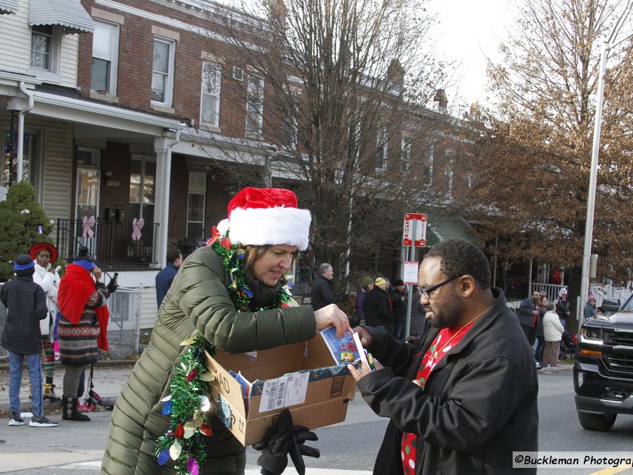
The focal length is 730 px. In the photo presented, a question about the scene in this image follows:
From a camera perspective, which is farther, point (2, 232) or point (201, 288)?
point (2, 232)

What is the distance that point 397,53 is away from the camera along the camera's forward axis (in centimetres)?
1488

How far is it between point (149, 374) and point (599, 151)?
22.4 m

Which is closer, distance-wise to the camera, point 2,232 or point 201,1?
point 2,232

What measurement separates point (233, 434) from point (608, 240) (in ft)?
72.7

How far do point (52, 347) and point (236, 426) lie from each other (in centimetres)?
692

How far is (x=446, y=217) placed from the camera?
56.3ft

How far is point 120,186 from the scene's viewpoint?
1893 cm

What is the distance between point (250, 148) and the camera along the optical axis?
1602cm

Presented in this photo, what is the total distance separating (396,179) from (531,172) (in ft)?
32.7

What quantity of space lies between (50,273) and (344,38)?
774 cm

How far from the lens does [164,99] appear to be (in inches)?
762

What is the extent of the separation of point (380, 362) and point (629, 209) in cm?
2166

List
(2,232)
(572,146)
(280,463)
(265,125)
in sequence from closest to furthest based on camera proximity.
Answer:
1. (280,463)
2. (2,232)
3. (265,125)
4. (572,146)

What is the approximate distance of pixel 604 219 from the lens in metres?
23.4

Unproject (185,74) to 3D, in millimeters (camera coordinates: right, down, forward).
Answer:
(-3511, -4370, 19606)

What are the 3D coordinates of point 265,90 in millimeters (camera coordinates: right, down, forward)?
(-1049, -3057, 15209)

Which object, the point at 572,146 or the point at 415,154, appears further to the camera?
the point at 572,146

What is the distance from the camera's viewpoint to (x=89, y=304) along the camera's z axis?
338 inches

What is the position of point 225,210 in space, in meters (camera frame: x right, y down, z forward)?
(-2.77, -0.82, 22.23)

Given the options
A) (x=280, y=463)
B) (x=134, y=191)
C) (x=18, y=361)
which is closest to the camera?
(x=280, y=463)

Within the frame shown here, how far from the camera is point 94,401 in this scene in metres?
9.34

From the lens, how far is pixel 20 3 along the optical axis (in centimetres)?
1620
